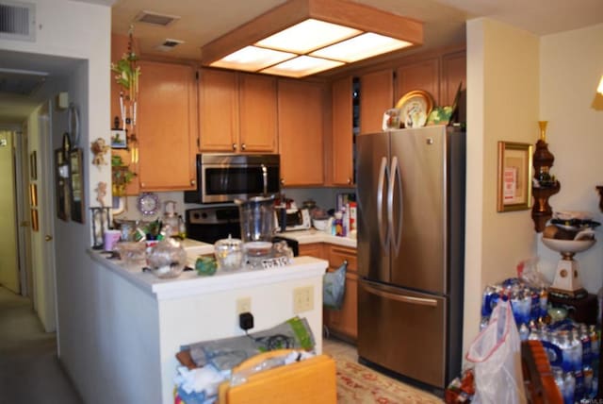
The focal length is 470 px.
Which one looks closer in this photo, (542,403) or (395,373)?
(542,403)

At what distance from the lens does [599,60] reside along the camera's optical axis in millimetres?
3074

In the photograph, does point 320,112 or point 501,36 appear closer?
point 501,36

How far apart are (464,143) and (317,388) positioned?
6.75ft

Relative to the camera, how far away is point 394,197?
321 centimetres

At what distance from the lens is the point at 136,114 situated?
11.2ft

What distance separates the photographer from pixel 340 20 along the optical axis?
97.3 inches

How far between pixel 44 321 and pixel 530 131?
15.2 feet

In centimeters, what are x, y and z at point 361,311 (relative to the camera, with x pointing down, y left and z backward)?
(82, -45, -355)

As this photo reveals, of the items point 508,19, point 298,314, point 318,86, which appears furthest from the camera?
point 318,86

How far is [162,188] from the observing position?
3674mm

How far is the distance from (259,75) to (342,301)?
2.07m

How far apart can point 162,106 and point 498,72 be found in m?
2.41

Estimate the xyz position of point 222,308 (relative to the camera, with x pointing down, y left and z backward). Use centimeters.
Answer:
(42, 32, -190)

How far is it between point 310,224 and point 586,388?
8.27ft

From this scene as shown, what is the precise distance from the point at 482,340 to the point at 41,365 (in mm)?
3261

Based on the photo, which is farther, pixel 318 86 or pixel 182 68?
pixel 318 86

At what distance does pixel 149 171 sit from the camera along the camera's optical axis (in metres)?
3.61

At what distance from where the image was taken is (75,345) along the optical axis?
318 centimetres

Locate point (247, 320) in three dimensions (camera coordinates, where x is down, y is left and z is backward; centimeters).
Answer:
(48, 22, -192)

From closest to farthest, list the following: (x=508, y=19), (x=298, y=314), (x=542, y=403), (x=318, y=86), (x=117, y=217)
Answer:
(x=542, y=403) → (x=298, y=314) → (x=508, y=19) → (x=117, y=217) → (x=318, y=86)

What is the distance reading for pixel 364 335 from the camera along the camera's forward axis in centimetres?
353

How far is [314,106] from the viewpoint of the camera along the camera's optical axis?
448cm
